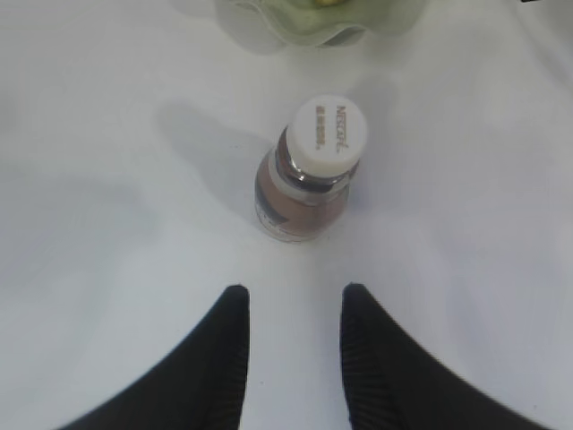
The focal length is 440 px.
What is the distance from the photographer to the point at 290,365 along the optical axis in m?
0.310

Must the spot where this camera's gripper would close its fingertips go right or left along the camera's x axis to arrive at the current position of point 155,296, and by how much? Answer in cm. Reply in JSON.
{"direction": "left", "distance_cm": 9.6}

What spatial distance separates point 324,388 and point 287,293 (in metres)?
0.069

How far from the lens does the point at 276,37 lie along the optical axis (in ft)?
1.188

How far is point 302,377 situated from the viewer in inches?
12.17

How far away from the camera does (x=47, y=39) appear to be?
0.349m

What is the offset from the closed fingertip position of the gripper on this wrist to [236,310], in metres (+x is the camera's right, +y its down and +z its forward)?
(-0.014, -0.007, -0.020)

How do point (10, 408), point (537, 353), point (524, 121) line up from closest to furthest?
point (10, 408), point (537, 353), point (524, 121)

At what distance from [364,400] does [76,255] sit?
0.279 m

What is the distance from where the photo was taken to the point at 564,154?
35.7cm

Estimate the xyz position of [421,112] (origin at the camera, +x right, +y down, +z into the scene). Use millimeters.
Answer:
(109, -71, 358)

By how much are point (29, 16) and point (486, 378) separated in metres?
0.442

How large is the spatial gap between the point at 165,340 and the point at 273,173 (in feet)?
0.533

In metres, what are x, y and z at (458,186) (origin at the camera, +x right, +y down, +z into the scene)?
(0.134, -0.011, 0.346)

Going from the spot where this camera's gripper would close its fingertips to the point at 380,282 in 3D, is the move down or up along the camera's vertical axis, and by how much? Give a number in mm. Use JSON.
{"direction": "down", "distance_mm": 29}

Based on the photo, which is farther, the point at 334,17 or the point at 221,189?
the point at 334,17

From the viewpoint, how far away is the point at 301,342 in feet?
1.030

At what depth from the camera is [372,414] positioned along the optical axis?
86 mm

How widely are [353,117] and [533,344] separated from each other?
0.255 meters

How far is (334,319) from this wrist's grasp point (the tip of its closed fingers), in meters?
0.208

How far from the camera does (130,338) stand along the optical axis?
30.7 centimetres

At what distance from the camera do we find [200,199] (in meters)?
0.331

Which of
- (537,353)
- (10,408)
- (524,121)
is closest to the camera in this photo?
(10,408)

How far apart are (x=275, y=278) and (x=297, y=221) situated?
0.293 feet

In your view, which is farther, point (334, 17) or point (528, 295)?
point (334, 17)

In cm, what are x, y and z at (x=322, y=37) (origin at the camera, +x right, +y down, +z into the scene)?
(2.6, -11.8, 32.0)
